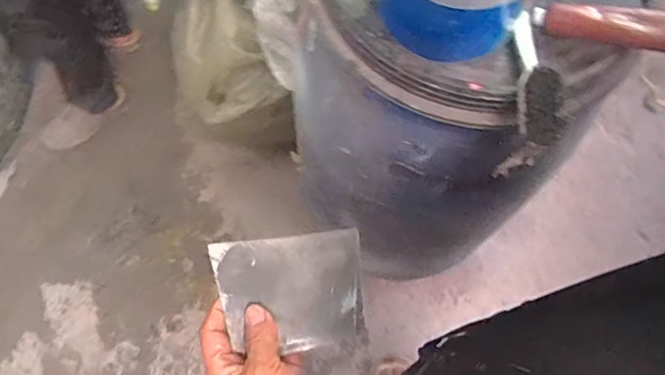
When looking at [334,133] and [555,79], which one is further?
[334,133]

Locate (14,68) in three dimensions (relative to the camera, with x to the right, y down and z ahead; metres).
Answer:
(-0.865, -0.321, 1.482)

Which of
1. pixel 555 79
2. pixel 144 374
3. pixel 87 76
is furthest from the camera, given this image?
pixel 87 76

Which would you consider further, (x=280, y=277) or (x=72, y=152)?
(x=72, y=152)

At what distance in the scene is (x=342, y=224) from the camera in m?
0.95

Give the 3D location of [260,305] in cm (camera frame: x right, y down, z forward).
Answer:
(-5.8, 9.6, 43.5)

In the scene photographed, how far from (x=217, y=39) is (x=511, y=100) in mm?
758

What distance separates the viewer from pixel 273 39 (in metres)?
1.15

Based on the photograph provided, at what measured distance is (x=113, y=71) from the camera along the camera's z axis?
1.63 metres

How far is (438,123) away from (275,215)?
40.06 inches

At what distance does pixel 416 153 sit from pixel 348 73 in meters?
0.13

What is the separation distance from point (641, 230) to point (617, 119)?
37.0 centimetres

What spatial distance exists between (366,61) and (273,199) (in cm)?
102.4

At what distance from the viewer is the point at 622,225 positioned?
1587 mm

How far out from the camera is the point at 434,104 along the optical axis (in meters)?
0.61

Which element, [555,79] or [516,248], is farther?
[516,248]

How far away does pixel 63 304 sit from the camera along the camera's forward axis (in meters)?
1.42

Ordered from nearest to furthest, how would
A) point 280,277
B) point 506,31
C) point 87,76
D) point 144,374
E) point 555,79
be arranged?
1. point 280,277
2. point 555,79
3. point 506,31
4. point 144,374
5. point 87,76

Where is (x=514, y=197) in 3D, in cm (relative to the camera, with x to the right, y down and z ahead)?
(26.9, 1.5, 79.3)

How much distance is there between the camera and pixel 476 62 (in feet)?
2.03

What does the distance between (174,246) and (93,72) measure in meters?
0.57

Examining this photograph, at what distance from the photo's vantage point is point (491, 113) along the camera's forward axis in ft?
1.96

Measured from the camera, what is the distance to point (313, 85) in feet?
2.46
